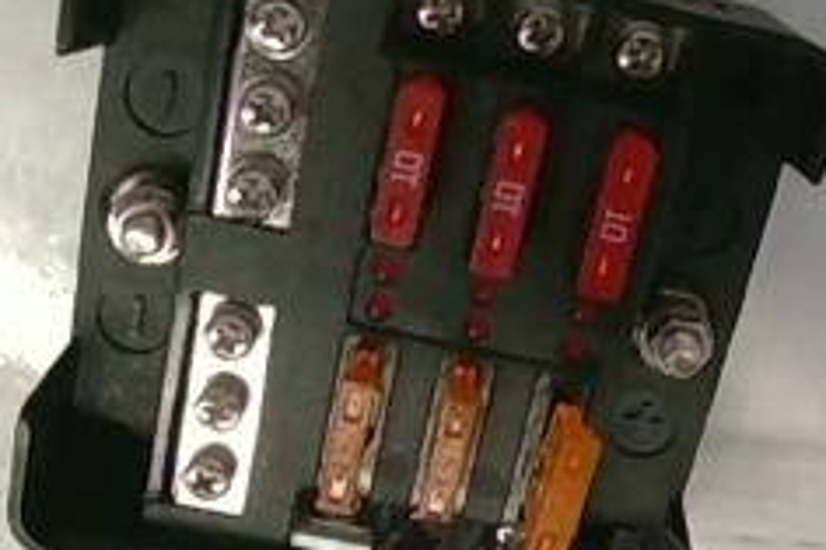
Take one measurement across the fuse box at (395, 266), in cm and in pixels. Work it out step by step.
True span ≈ 8.3 cm
Endpoints: (85, 210), (736, 329)
Span in the image = √((736 - 85)² + (329 - 210)²) = 662 px
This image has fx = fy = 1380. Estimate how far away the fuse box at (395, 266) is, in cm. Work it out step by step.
Distance = focal length × true span / span in the image = 1380 × 8.3 / 662 = 17.3 cm
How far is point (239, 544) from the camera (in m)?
0.18
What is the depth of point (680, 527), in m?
0.19
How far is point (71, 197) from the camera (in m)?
0.19
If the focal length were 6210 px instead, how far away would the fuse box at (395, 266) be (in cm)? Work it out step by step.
Distance = focal length × true span / span in the image = 6210 × 8.3 / 662 = 77.9 cm
